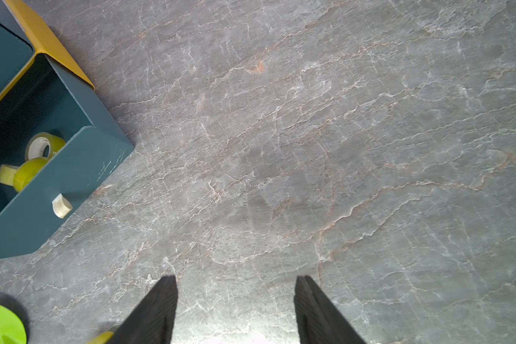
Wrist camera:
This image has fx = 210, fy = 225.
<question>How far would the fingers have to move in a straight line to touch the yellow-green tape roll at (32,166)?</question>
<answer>approximately 11 inches</answer>
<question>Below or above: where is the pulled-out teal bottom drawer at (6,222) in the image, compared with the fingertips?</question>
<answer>above</answer>
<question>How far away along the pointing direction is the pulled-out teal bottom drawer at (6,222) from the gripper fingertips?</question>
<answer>approximately 4 inches</answer>
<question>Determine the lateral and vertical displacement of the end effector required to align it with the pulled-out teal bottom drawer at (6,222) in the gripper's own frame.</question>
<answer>left 9 inches, down 2 inches</answer>
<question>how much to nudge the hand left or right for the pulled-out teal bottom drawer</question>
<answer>left 9 inches</answer>
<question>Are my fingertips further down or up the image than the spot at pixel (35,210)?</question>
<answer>down</answer>
